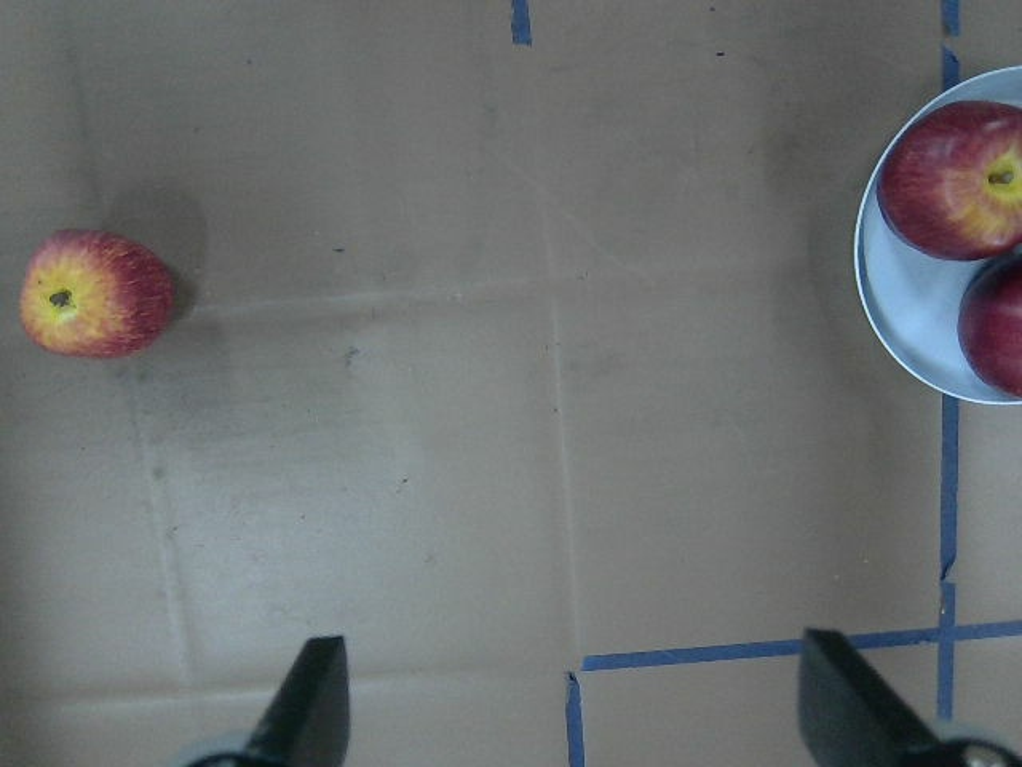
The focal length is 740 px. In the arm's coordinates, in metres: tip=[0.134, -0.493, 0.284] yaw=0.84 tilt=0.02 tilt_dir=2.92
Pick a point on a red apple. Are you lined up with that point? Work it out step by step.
Red apple: at (98, 294)
Going straight down, the gripper lands at: (539, 433)
Offset right in the picture: about -0.220 m
Offset up in the picture: about 0.087 m
Picture right, in the arm's axes = (cos(yaw), sin(yaw)) = (cos(0.84), sin(0.84)) = (0.667, 0.745)
Picture up, in the arm's axes = (-sin(yaw), cos(yaw)) = (-0.745, 0.667)
Move = offset right * picture right + offset up * picture up = -0.220 * (0.667, 0.745) + 0.087 * (-0.745, 0.667) = (-0.212, -0.106) m
Goal = tip + move = (0.134, -0.493) + (-0.212, -0.106) = (-0.078, -0.599) m
Length of the move = sqrt((-0.212)^2 + (-0.106)^2) = 0.237 m
Lined up (within 0.02 m)? 0.237 >= 0.02, so no
